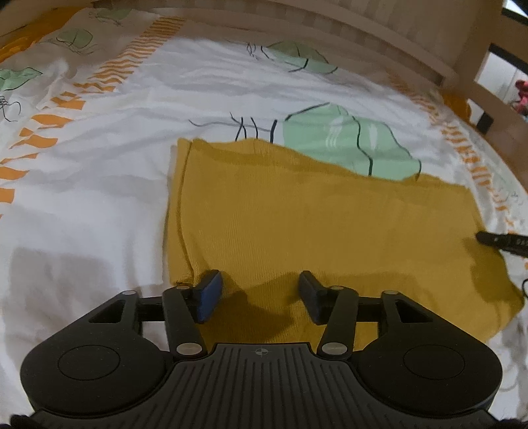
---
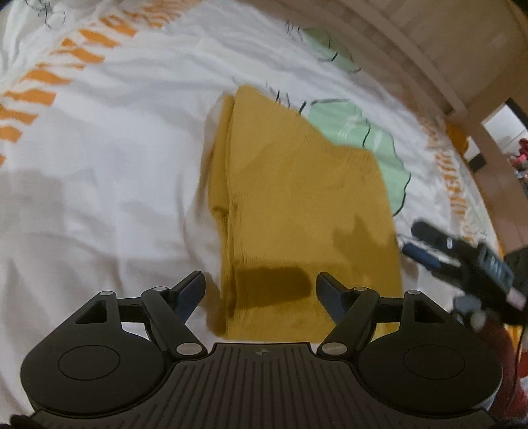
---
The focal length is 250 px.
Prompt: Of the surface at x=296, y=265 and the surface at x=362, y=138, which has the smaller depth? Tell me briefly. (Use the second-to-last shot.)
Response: That's the surface at x=296, y=265.

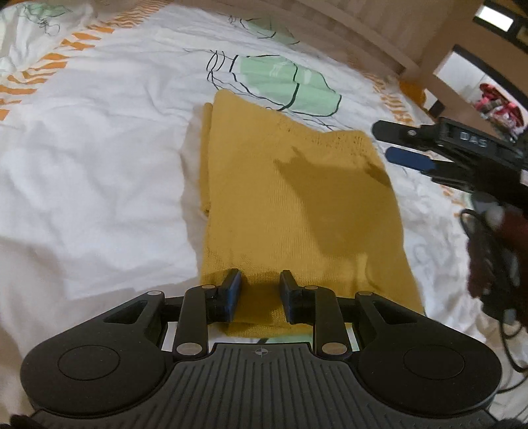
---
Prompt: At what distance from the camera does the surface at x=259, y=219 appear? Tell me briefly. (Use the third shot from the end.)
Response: 0.177 meters.

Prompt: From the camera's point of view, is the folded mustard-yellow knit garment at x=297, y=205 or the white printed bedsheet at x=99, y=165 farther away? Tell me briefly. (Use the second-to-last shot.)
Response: My answer is the folded mustard-yellow knit garment.

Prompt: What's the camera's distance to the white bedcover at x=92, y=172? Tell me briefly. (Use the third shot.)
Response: I'd say 0.147 meters.

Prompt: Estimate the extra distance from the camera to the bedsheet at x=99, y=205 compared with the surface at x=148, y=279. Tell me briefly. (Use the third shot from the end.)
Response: 0.021 meters more distance.

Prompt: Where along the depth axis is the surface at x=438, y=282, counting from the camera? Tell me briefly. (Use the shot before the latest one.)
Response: It's about 0.277 meters away.

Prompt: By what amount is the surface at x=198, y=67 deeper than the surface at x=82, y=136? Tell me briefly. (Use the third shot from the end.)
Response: Depth difference is 0.187 meters.

